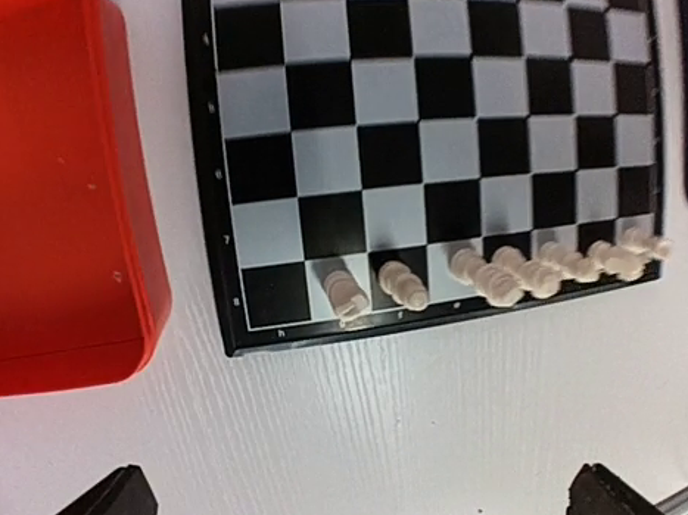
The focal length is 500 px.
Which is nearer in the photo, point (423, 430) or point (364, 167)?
point (364, 167)

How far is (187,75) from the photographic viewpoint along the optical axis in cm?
21.8

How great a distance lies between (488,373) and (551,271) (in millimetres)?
103

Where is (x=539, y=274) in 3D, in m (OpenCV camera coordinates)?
(0.092, 0.008, 0.223)

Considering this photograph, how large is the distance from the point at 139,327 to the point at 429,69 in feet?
0.662

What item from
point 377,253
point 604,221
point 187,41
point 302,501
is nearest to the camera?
point 187,41

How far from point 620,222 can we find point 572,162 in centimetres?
5.5

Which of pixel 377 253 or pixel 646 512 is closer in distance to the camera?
pixel 646 512

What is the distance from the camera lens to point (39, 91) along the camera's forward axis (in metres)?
0.216

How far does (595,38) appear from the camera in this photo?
9.69 inches

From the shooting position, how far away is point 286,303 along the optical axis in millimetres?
251

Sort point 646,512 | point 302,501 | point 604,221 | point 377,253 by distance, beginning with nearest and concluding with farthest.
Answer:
point 646,512 → point 377,253 → point 604,221 → point 302,501

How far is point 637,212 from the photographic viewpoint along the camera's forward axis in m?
0.278

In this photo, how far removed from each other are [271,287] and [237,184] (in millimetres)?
54

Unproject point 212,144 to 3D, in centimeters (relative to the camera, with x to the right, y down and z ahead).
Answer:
(-6.2, -5.3, 22.7)

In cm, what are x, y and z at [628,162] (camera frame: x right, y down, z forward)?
(17.3, -5.7, 26.8)

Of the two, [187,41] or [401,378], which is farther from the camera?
[401,378]

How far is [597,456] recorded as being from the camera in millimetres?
342

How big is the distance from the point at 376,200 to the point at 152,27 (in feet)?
0.474

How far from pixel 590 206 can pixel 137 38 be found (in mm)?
265

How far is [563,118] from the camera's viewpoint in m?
0.254

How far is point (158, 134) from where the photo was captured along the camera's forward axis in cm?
23.5

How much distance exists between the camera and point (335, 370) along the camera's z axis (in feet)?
0.924
